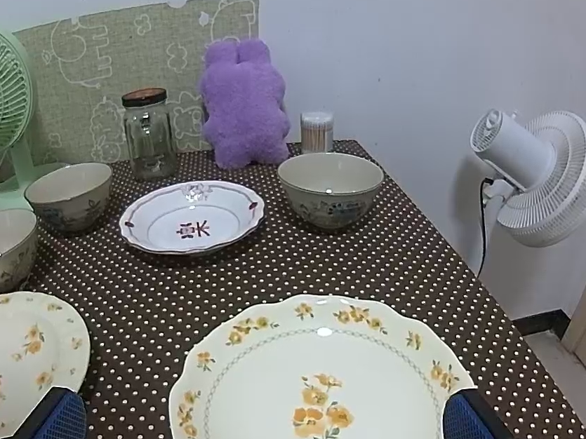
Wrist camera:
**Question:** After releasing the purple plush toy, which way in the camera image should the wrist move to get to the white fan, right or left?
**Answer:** right

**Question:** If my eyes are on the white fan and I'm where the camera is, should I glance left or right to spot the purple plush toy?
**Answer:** left

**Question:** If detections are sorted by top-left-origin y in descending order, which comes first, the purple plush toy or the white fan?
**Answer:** the white fan

